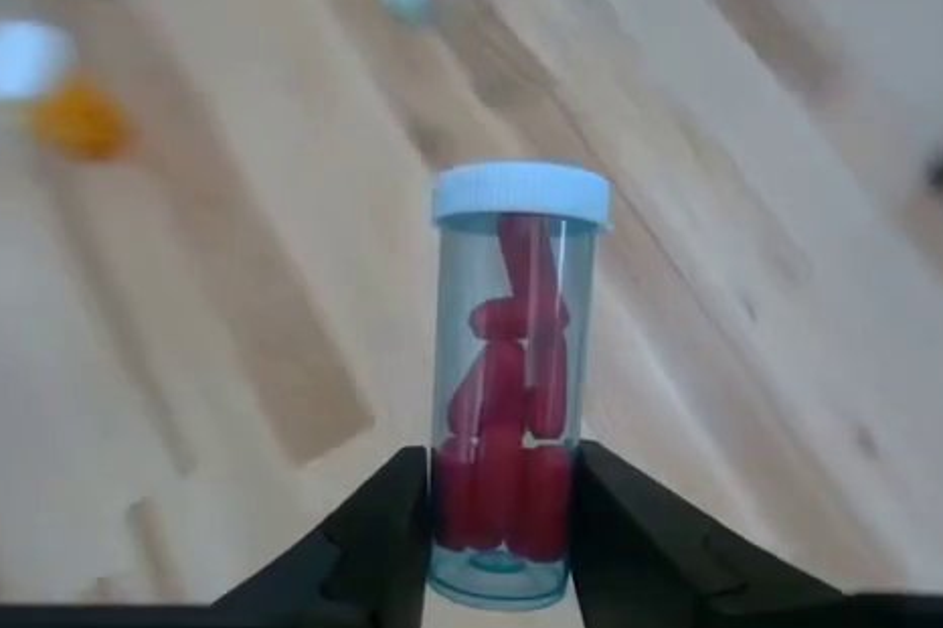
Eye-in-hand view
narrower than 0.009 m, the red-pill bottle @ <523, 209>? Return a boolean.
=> false
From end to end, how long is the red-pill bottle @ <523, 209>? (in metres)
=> 0.063
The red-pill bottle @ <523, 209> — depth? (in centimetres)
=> 8.9
